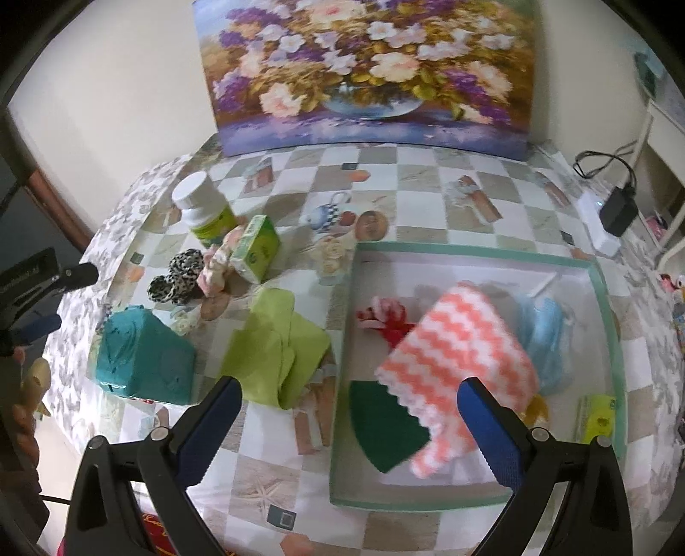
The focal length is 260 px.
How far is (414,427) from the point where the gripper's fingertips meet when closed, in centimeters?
8.2

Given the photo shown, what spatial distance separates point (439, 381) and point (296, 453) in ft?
0.442

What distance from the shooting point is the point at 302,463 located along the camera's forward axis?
19.2cm

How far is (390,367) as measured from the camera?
0.178 metres

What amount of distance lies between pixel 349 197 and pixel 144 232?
14.06 inches

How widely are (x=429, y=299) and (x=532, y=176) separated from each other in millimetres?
329

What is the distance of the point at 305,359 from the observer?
0.237 metres

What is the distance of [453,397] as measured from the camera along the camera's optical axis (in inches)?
6.32

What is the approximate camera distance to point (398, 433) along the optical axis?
169 millimetres

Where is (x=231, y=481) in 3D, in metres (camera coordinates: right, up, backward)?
(-0.106, -0.166, -0.184)

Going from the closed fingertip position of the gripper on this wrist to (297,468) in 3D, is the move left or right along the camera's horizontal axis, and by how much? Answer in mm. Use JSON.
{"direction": "left", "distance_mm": 44}

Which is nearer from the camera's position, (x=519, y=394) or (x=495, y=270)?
(x=519, y=394)

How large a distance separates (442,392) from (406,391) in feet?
0.083

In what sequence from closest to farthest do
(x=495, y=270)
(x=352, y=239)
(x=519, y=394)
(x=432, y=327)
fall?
(x=519, y=394)
(x=432, y=327)
(x=495, y=270)
(x=352, y=239)

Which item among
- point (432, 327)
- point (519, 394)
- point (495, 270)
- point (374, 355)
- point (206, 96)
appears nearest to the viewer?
point (519, 394)

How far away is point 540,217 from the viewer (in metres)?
0.285

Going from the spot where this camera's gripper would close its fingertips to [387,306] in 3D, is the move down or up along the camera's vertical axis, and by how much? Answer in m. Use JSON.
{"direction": "up", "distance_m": 0.033}

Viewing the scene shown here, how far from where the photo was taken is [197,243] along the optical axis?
335 mm

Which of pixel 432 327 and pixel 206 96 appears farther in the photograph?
pixel 206 96

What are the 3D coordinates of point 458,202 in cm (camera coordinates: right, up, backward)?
(14.7, 13.0, -30.7)

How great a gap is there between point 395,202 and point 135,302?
39.7 centimetres

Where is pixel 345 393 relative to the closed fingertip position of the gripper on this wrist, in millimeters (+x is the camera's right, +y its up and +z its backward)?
(-2, -36, -68)

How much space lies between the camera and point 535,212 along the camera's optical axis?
290mm

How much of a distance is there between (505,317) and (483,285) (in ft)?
0.135

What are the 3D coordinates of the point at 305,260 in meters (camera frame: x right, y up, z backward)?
(-0.048, 0.047, -0.293)

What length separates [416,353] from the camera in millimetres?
181

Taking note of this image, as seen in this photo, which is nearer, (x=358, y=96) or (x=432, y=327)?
(x=432, y=327)
